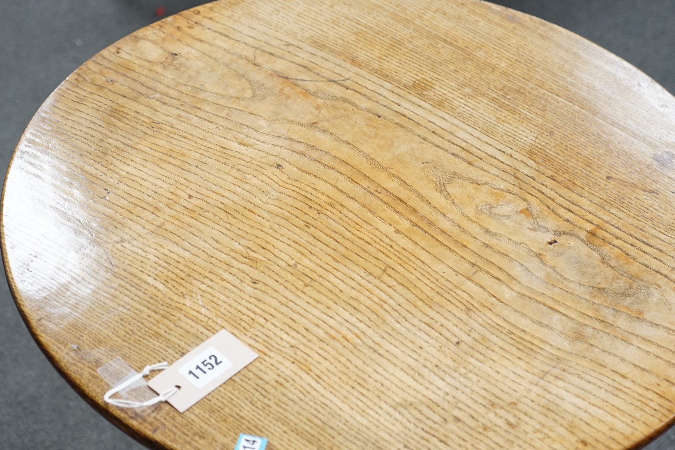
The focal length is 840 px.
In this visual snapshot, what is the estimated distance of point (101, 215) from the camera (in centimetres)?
83

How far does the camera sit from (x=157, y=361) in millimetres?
716

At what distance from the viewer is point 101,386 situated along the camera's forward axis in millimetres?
694

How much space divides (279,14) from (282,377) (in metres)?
0.53

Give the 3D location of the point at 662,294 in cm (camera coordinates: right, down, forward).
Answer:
(30, 6, 77)

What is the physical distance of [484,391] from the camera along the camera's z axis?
0.70m

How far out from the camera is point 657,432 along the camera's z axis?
0.67m

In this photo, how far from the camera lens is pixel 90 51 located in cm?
202

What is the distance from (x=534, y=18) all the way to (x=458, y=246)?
0.41 metres

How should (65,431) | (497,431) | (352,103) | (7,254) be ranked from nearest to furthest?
(497,431)
(7,254)
(352,103)
(65,431)

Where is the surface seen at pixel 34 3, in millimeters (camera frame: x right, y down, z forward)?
(-768, -561, 2149)

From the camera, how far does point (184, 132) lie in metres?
0.92

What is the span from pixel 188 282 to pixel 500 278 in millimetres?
288

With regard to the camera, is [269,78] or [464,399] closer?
[464,399]

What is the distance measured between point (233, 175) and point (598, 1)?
162 cm

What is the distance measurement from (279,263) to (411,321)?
0.46 feet

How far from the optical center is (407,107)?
952 millimetres

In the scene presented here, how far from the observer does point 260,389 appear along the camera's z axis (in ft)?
2.30

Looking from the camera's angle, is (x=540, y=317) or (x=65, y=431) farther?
(x=65, y=431)

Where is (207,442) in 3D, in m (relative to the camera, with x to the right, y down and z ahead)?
(-0.10, 0.17, 0.66)

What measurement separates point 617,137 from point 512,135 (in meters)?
0.12

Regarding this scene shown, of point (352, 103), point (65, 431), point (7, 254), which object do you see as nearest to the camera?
point (7, 254)

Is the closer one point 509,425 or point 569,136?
point 509,425
